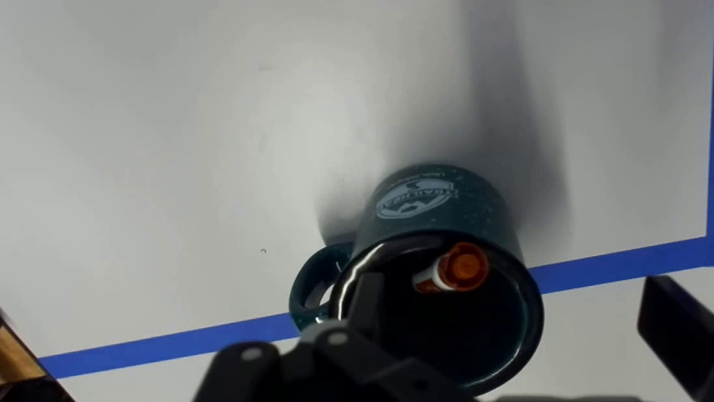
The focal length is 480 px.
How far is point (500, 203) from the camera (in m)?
0.264
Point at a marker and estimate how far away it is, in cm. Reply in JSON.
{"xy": [456, 273], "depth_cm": 18.4}
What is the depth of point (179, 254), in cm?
32.2
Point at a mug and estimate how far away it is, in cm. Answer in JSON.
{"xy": [435, 216], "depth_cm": 21.4}
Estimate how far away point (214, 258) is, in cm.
32.3
